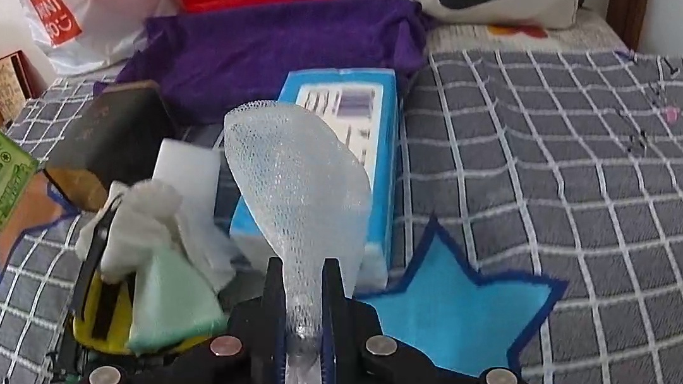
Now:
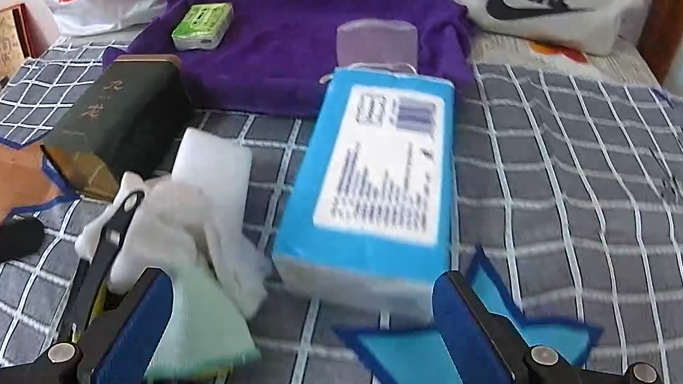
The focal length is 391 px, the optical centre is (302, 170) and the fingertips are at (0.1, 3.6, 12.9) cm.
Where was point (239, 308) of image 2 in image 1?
[209, 284]
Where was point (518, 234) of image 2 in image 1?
[473, 201]
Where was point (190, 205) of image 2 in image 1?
[161, 199]
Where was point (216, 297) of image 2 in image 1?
[188, 275]
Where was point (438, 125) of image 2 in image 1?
[376, 108]
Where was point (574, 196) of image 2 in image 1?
[529, 161]
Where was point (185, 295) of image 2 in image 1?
[161, 275]
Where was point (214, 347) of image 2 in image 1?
[187, 318]
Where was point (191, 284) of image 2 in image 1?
[166, 265]
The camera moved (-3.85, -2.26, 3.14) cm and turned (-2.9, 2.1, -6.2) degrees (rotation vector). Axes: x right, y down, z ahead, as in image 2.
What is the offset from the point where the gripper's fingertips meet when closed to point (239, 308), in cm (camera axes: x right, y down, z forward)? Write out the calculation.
Match in image 1: (209, 284)
Lens distortion: small
Without the rotation = (209, 284) rotated by (2.9, -2.1, 6.2) degrees = (184, 252)
Shift in y = 252 - 308 = -56 px
Pixels from centre = 252 - 170 = 82 px
Depth = (focal length * move down - pixels from centre * move ahead) / shift = (391 * (-2.26) - 82 * 3.14) / (-56) = (-883.66 - 257.48) / (-56) = -1141.14 / (-56) = 20.4 cm
Right of the camera ≈ -3.5 cm
Down from the camera ≈ 7.6 cm
From the fingertips = (right, down, depth) - fingertips = (-3.5, 7.6, 20.4) - (0.1, 3.6, 12.9) = (-3.6, 4.0, 7.5) cm
Is that point where the fingertips would close? no
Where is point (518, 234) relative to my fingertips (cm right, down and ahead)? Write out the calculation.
Match in image 1: (473, 201)
Lens distortion: too large to triangulate
Estimated depth ≈ 23.7 cm
Right of the camera ≈ 14.8 cm
Down from the camera ≈ 4.4 cm
From the fingertips = (right, down, depth) - fingertips = (14.8, 4.4, 23.7) - (0.1, 3.6, 12.9) = (14.7, 0.8, 10.8) cm
Is that point where the fingertips would close? no
